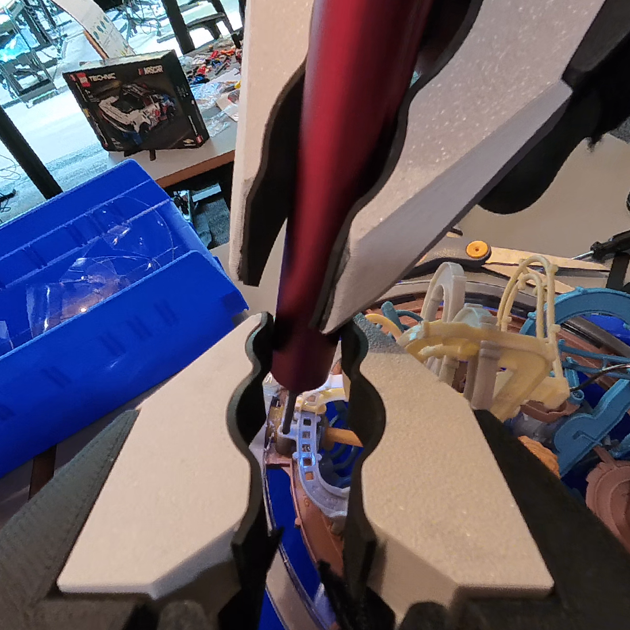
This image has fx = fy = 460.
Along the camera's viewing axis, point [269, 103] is 10.3 centimeters out.
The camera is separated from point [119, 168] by 47.9 centimeters.
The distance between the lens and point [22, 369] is 31.7 centimeters.
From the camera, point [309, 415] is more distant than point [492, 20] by 9.0 centimeters.
